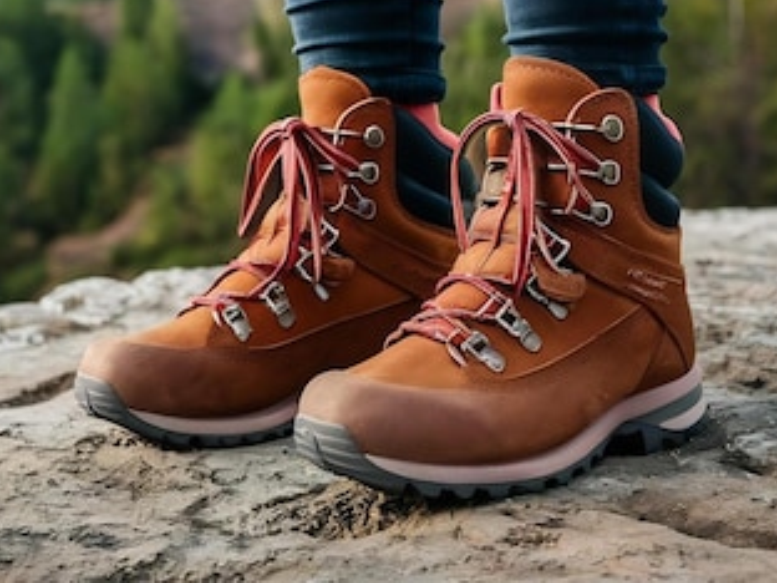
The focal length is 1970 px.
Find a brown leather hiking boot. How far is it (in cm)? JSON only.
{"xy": [529, 317], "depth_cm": 121.9}
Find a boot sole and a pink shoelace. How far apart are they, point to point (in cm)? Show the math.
Boot sole: pixel (519, 477), depth ≈ 117.3 cm
Pink shoelace: pixel (526, 232), depth ≈ 121.7 cm
Offset in the image plane ≈ 14.4 cm
Depth offset = 121.7 − 117.3 = 4.4 cm
Total distance = √(offset in the image plane² + depth offset²) = √(14.4² + 4.4²) = 15.1 cm
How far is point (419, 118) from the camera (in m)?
1.36
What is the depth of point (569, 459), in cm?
119.5
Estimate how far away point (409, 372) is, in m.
1.19
